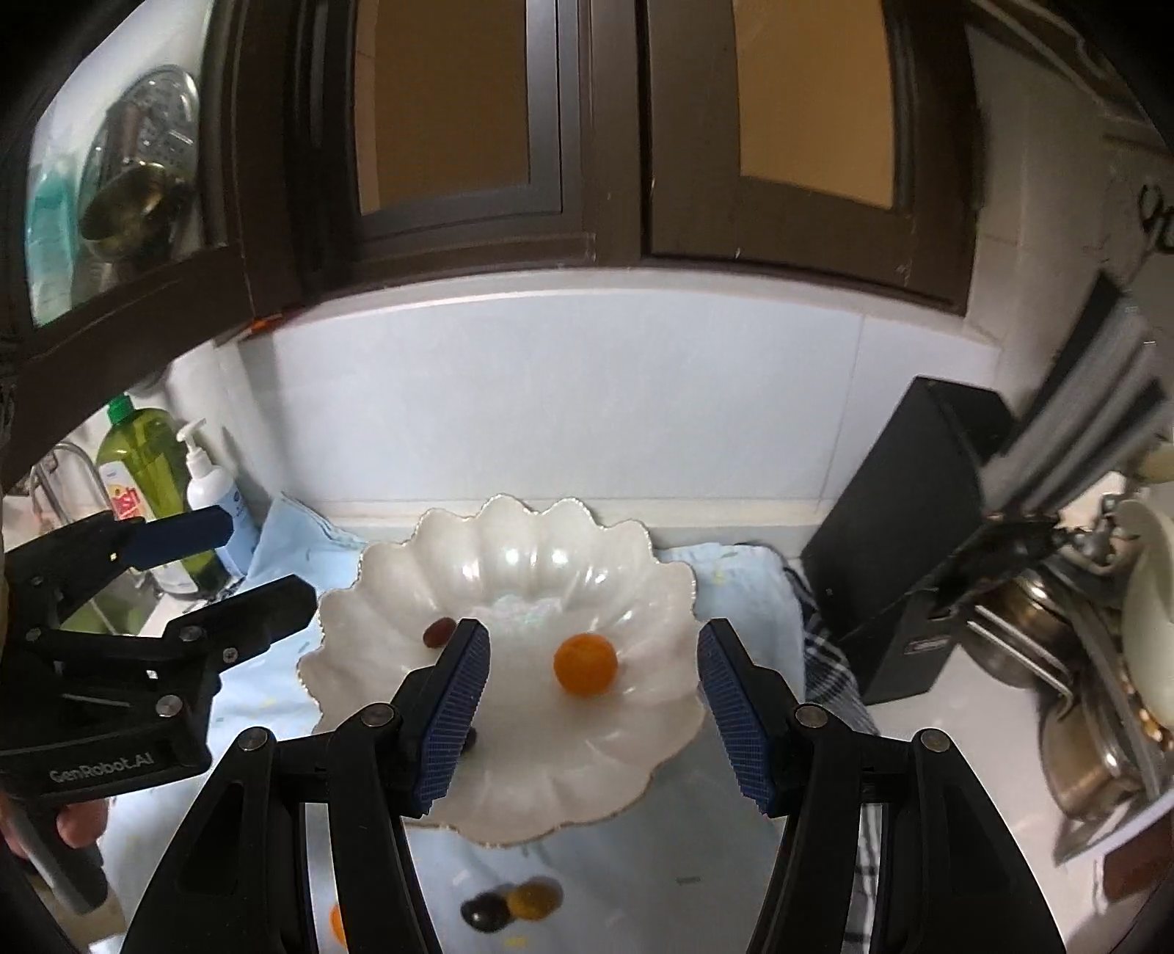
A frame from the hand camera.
* **camera proximity the orange at <585, 660> vs the light blue cloth at <654, 879>:** light blue cloth
* **the orange at <585, 660> breadth (millimetres):** 44
* **camera depth of the white scalloped bowl (millimetres):** 258
